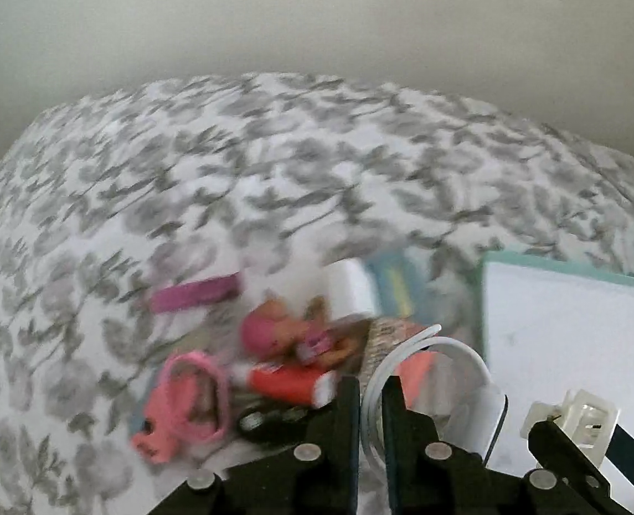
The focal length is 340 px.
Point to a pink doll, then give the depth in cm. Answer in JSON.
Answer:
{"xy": [279, 331], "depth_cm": 21.6}

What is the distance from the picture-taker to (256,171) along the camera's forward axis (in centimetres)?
34.2

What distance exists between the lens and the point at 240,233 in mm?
301

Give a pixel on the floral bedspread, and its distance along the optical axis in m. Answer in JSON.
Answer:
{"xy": [201, 185], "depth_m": 0.337}

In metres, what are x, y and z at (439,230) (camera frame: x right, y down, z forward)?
(0.109, -0.026, 0.292)

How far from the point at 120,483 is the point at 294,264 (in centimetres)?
23.1

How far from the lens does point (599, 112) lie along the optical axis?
14.64 inches

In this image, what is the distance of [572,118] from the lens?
402 millimetres

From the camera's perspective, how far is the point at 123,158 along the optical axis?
0.384 metres

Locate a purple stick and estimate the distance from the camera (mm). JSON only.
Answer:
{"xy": [196, 292], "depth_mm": 262}

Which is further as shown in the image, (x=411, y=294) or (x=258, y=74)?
(x=258, y=74)

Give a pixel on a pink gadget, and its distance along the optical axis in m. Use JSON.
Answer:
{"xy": [185, 412], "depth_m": 0.204}

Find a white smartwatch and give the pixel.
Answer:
[470, 390]

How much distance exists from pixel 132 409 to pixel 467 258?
1.006 feet

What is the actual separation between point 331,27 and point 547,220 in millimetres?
391

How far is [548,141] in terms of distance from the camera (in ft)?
1.221

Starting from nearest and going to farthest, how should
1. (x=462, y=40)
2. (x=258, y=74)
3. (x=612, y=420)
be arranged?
(x=612, y=420), (x=462, y=40), (x=258, y=74)

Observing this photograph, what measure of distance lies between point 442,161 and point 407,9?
0.247m

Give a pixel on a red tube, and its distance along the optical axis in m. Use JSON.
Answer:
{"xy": [290, 381], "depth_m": 0.197}

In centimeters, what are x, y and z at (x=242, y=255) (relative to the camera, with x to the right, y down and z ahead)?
(-6.4, -0.2, 28.8)

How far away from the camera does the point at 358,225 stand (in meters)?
0.298

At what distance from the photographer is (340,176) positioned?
0.332 meters

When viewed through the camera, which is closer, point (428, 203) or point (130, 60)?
point (428, 203)
